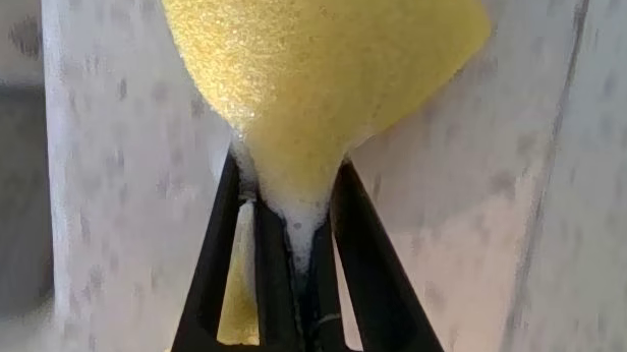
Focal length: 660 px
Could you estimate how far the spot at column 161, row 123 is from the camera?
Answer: Roughly 4.8in.
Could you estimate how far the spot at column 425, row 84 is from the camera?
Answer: Roughly 4.5in.
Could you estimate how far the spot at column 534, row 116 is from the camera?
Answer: Roughly 5.2in.
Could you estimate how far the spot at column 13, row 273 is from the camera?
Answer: Roughly 6.4in.
